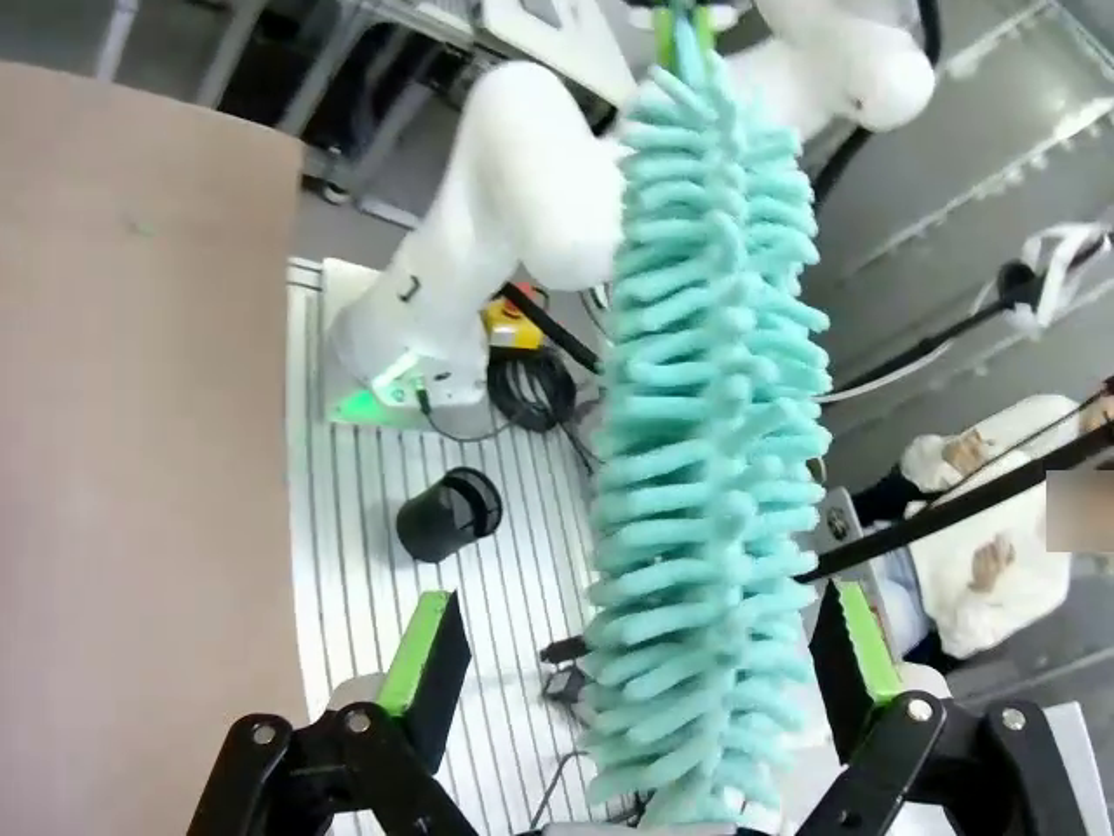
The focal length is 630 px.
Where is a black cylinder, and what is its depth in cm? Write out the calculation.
Pixel: (458, 509)
Endpoints: (400, 540), (495, 488)
Size in pixels = √((495 - 400)² + (540 - 488)²) = 108 px
Physical size ≈ 10.2 cm
Depth = focal length · physical size / size in pixels = 630 · 10.2 / 108 = 59.5 cm
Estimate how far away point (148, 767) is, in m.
0.317
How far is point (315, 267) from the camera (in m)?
0.654
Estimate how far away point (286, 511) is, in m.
0.474
